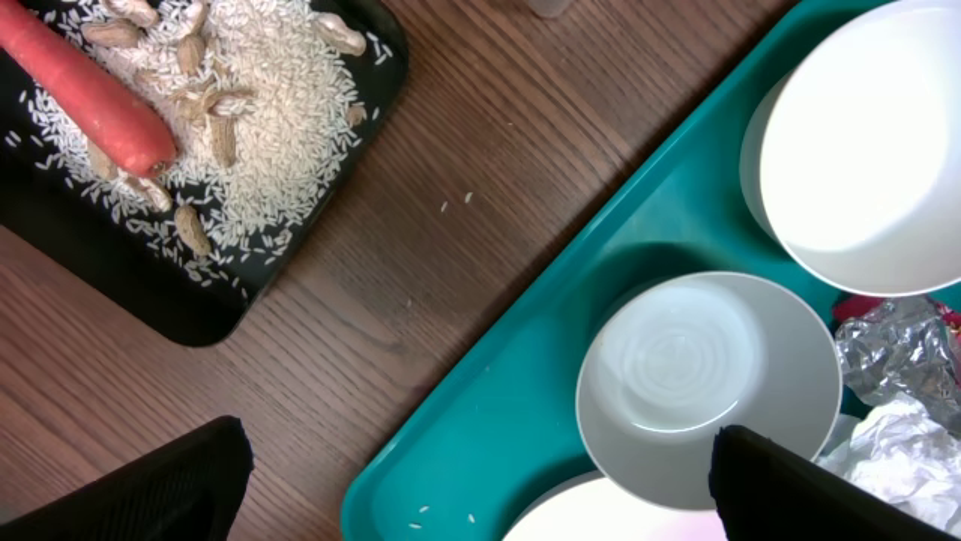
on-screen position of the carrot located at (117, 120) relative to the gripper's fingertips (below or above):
above
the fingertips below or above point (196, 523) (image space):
above
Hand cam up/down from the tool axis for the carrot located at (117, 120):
up
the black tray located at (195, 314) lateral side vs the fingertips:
left
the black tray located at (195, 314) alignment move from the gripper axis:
15.4 centimetres left / 6.4 centimetres down
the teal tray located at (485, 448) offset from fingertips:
0.2 centimetres right / 14.6 centimetres down / 14.0 centimetres forward
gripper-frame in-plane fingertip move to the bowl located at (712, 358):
12.5 centimetres right / 8.6 centimetres down
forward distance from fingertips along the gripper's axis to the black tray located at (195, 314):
15.4 centimetres
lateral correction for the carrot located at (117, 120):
17.0 centimetres left
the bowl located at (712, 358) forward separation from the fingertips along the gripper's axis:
14.5 centimetres
